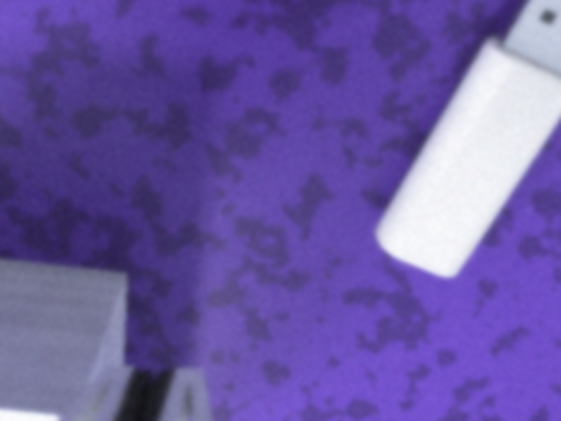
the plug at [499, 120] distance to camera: 4 inches
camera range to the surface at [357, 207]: 5 inches
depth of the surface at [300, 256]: 5 inches
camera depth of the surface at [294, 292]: 5 inches
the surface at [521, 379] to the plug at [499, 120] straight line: 2 inches
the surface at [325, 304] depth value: 6 inches
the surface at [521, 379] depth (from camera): 6 inches
